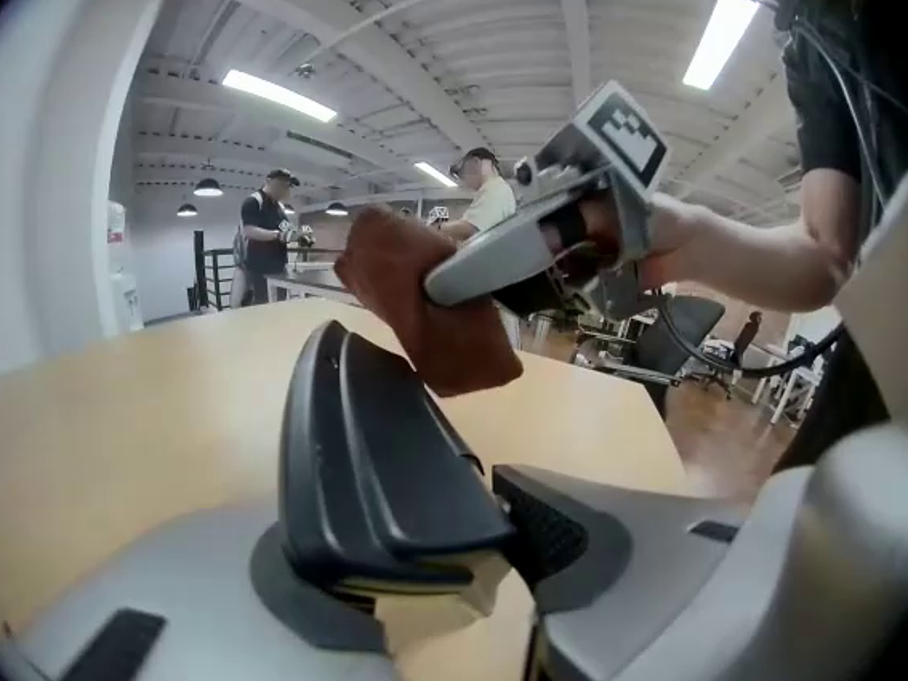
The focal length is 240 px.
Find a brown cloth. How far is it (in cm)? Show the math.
Location: (458, 350)
Edge pixels: (359, 216), (499, 385)
Apparent size = √((499 - 359)² + (385 - 216)²) = 219 px
True size ≈ 14.4 cm
Distance = focal length × true size / apparent size = 240 × 14.4 / 219 = 15.8 cm
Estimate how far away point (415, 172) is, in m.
3.821
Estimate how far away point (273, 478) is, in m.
0.155
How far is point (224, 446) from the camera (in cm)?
17.0
